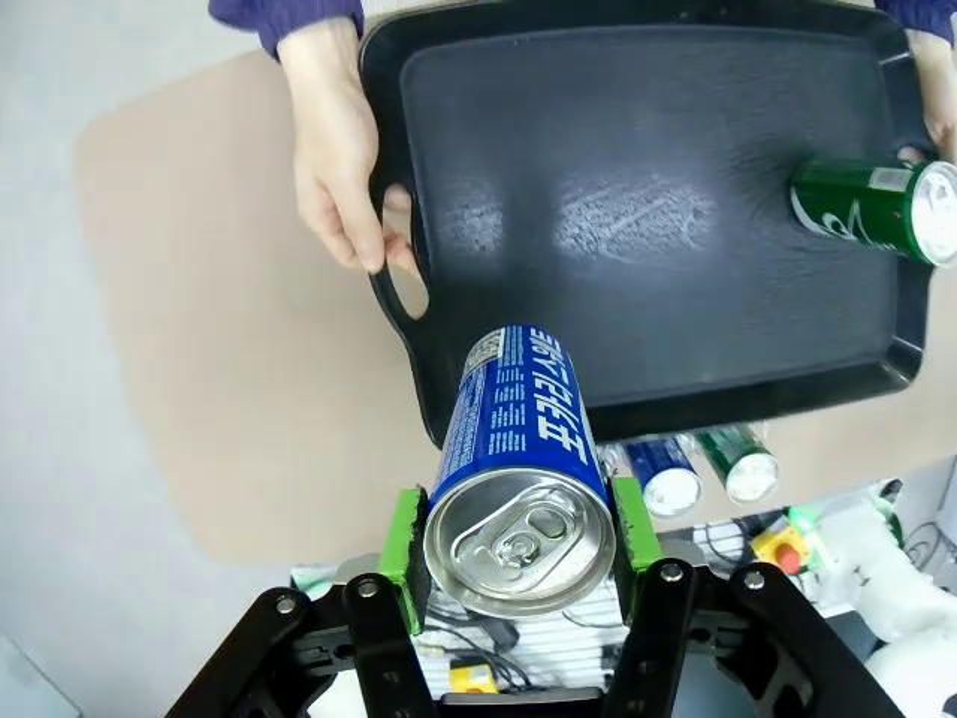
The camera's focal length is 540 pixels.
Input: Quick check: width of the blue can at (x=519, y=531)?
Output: 4.1 centimeters
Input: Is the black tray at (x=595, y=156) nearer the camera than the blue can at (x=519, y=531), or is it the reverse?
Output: the blue can
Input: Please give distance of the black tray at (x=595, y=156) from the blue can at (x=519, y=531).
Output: 27.7 centimeters
